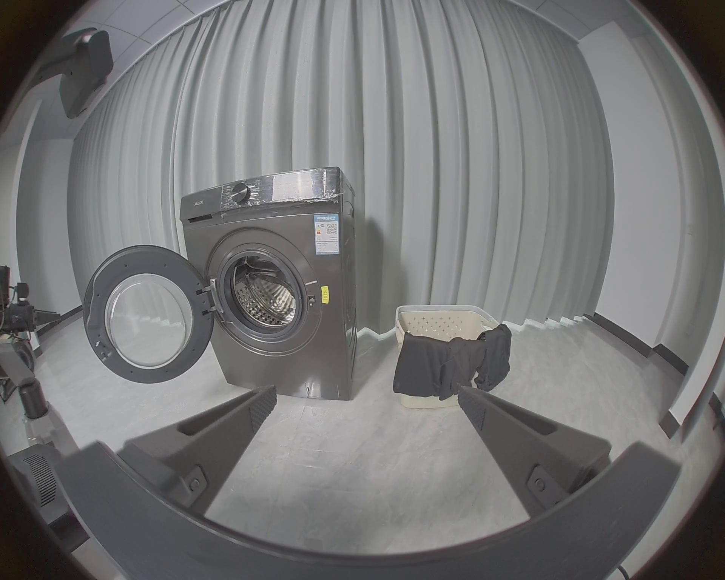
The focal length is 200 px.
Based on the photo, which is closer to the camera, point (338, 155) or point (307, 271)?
point (307, 271)

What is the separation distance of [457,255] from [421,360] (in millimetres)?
712

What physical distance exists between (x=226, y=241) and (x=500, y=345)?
0.955m

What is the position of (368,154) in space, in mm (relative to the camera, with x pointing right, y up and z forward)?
(29, 739, 945)

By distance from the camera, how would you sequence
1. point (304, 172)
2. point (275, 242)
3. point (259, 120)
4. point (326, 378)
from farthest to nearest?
point (259, 120)
point (326, 378)
point (275, 242)
point (304, 172)

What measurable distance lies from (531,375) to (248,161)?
1943mm

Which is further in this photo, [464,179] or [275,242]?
[464,179]

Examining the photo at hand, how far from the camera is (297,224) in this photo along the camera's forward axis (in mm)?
518

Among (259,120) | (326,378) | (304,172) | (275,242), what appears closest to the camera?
(304,172)

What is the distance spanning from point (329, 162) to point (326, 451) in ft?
4.272

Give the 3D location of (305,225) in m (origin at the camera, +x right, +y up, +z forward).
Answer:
(-0.159, 0.177, 0.519)

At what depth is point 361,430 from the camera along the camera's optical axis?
2.035 feet

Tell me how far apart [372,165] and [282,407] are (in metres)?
1.238

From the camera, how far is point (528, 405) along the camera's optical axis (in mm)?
615

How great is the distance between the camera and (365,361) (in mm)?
1006

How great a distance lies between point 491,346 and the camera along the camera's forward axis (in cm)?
55.5

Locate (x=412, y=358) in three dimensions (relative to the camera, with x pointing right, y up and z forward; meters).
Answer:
(0.156, -0.215, 0.591)

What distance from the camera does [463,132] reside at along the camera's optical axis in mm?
830

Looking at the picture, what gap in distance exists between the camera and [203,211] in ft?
1.654

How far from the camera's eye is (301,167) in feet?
3.076

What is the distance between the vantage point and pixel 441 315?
0.818 m

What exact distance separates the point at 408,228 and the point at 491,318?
65.1cm

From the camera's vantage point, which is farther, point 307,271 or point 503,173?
point 503,173
